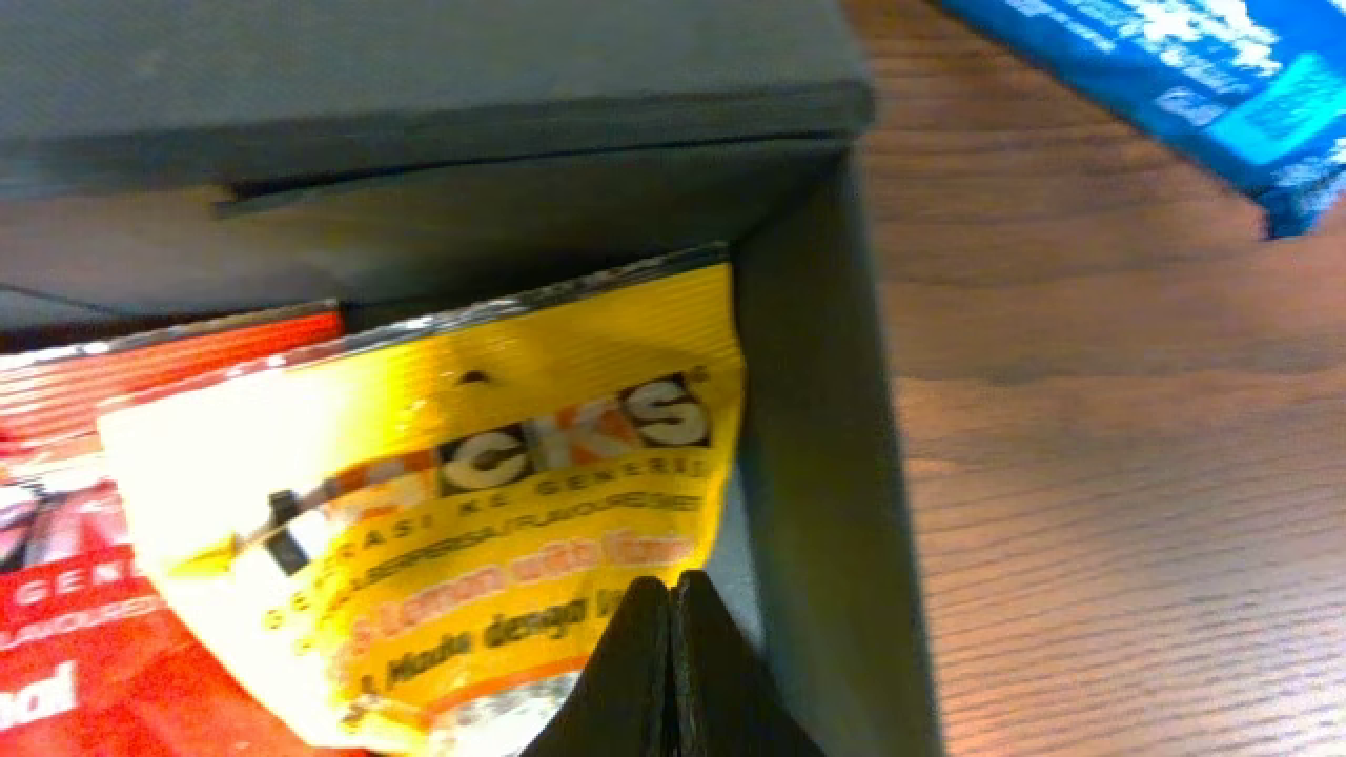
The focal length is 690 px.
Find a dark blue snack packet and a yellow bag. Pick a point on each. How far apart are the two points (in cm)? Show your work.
Dark blue snack packet: at (1216, 72), depth ~ 15.3 cm
Yellow bag: at (409, 497), depth ~ 12.1 cm
Offset in the image plane ~ 19.2 cm
Depth offset = 15.3 - 12.1 = 3.2 cm
Distance = sqrt(offset in the image plane**2 + depth offset**2) = sqrt(19.2**2 + 3.2**2) = 19.5 cm
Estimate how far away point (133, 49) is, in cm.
7.8
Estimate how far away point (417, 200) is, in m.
0.088
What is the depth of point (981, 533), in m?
0.177
